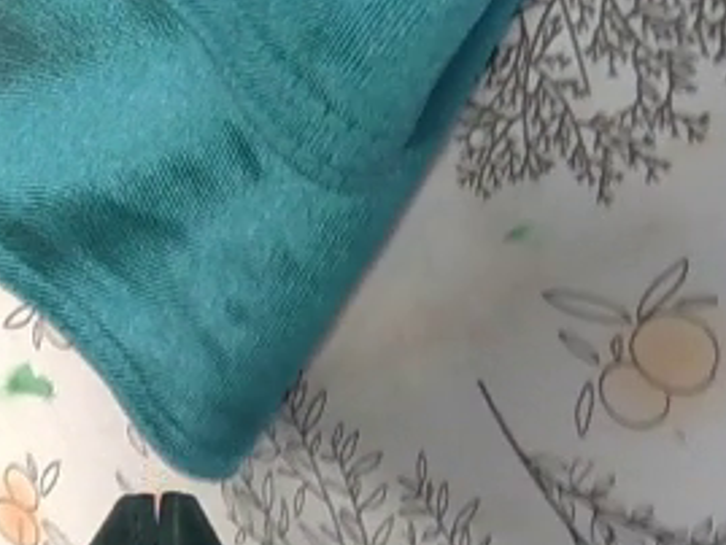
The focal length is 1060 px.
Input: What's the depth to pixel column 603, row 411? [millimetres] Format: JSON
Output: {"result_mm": 139}
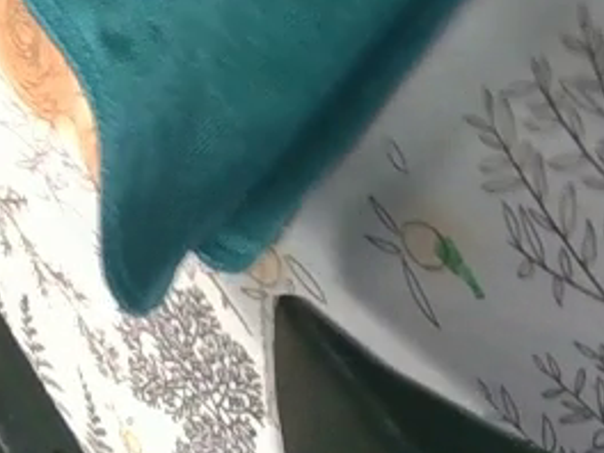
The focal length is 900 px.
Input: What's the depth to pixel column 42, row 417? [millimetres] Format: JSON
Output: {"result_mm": 301}
